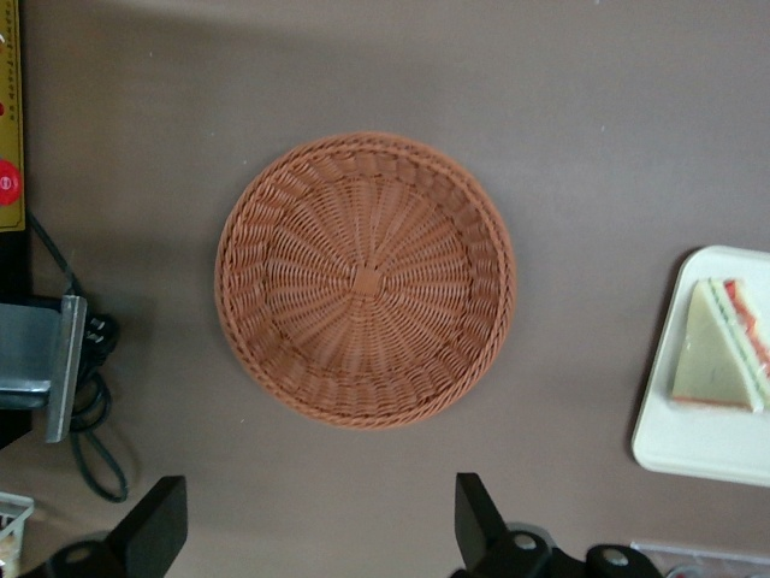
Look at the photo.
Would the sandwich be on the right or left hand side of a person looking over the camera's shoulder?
Right

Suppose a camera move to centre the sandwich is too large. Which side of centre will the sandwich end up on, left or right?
Left

